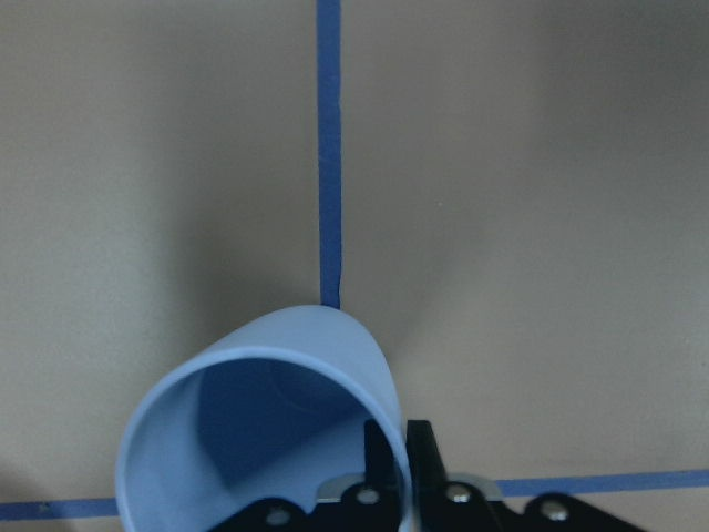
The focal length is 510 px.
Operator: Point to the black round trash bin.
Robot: I can't see the black round trash bin here.
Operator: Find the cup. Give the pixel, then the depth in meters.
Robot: x=266, y=421, 0.22 metres
